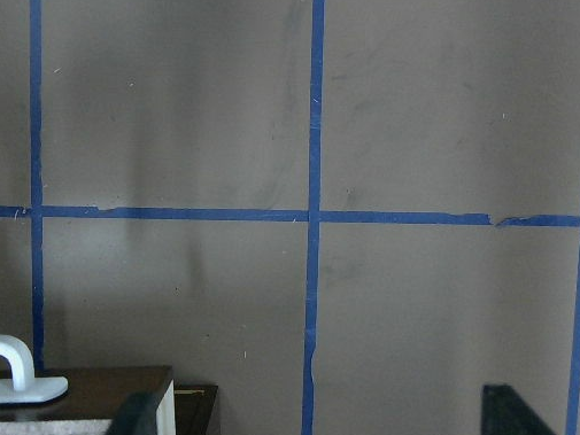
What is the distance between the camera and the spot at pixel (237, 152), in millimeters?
It's roughly 460 mm from the lens.
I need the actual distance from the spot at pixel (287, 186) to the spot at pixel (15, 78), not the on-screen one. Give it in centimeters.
approx 25.2 cm
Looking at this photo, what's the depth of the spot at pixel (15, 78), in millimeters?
About 450 mm from the camera.
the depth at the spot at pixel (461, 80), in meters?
The spot at pixel (461, 80) sits about 0.457 m away.
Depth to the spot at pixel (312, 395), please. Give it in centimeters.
Somewhere near 48.5 cm.
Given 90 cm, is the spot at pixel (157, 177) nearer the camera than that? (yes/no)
Yes
